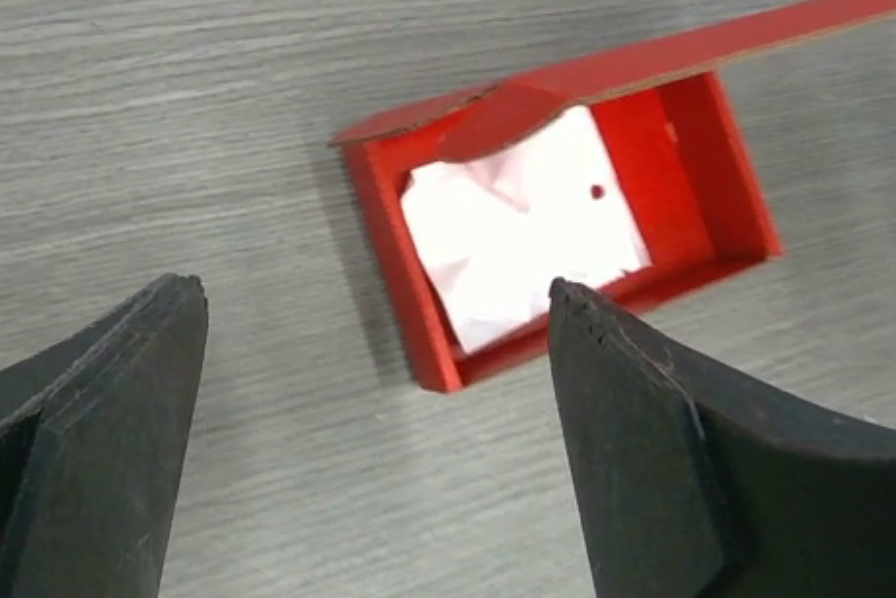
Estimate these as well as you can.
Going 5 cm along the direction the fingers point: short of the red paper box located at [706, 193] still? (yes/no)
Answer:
Yes.
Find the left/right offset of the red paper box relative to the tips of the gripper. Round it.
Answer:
Right: 12 cm.
